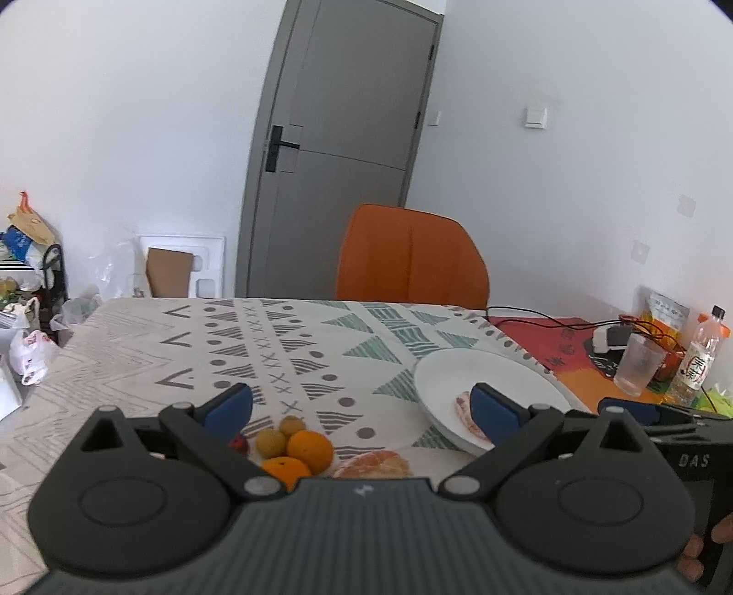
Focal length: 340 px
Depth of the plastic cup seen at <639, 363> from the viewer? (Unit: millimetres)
approximately 465 mm

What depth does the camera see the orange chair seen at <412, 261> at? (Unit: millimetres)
approximately 945 mm

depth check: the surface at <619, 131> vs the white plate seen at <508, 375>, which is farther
the surface at <619, 131>

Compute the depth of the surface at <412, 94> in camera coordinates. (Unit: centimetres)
approximately 162.6 cm

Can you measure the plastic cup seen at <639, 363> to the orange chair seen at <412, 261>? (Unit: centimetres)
approximately 64.8 cm

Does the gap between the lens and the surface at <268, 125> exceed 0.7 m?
yes

